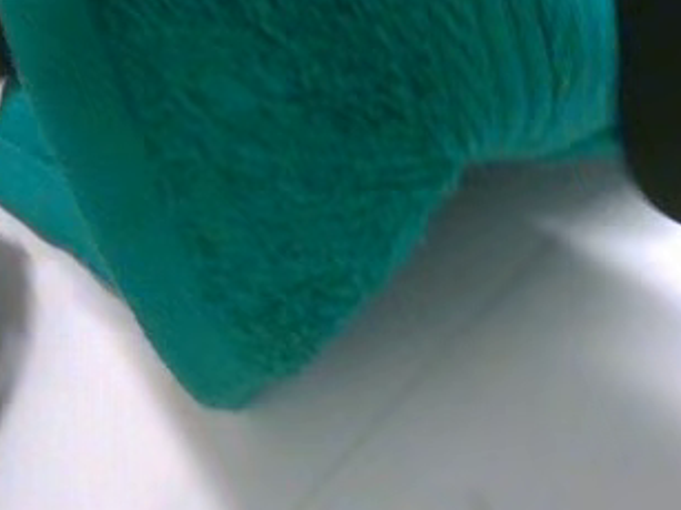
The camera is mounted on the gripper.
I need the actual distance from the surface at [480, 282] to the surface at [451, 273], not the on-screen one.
0.7 cm
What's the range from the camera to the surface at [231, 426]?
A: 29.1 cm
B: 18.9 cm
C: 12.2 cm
B
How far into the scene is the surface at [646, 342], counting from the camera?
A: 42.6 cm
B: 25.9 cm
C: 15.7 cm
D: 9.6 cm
C
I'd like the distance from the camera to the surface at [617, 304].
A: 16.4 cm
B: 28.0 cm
A
